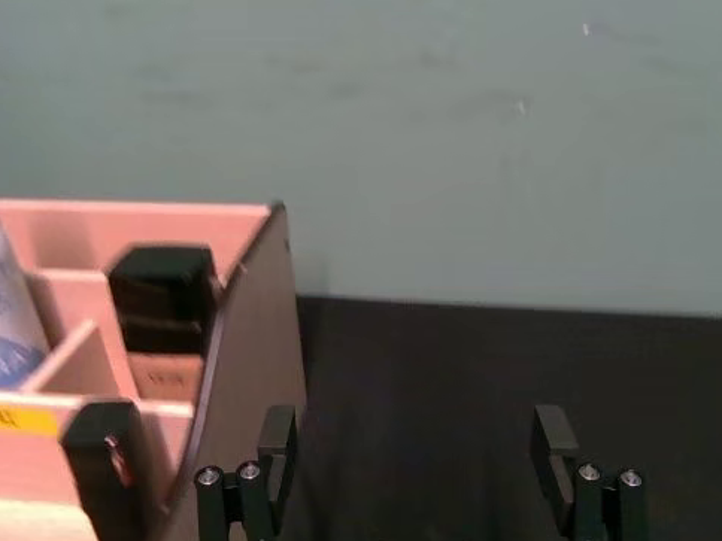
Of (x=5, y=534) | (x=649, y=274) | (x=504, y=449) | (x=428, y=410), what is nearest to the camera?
(x=5, y=534)

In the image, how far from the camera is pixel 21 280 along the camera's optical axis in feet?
0.860

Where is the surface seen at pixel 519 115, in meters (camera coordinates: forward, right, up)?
(0.393, 0.109, 0.106)

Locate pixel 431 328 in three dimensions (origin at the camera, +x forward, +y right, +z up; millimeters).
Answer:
(432, 52, -42)

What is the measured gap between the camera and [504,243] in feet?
1.457

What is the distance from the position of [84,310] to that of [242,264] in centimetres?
9.2

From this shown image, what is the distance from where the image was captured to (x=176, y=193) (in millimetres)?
467

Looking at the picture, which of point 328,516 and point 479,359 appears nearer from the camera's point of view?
point 328,516

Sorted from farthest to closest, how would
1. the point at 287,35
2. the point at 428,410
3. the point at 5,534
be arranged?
the point at 287,35 > the point at 428,410 > the point at 5,534

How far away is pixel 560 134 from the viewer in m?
0.395

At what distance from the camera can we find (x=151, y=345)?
9.90 inches

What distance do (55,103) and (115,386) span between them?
0.253 meters

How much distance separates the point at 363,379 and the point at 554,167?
7.81 inches

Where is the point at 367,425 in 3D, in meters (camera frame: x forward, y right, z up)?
(0.355, 0.004, -0.092)

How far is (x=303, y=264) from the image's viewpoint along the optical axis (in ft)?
1.581

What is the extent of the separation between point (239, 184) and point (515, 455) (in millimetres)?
277

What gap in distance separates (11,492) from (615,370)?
0.346 metres

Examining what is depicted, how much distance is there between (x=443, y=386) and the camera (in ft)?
1.251

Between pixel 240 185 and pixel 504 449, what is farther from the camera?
pixel 240 185

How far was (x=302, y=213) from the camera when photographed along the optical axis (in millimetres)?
459

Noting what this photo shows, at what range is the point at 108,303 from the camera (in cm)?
28.3

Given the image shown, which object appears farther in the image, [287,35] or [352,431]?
[287,35]

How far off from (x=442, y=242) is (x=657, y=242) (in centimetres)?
15.9
